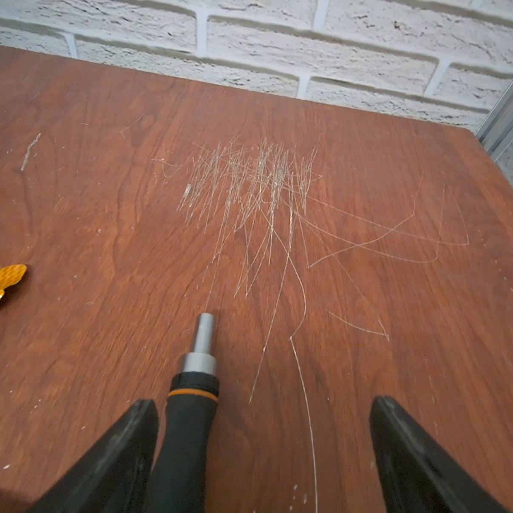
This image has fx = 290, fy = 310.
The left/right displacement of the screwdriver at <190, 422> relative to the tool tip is 3cm left.
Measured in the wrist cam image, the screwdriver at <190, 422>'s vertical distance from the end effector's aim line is 2cm down.
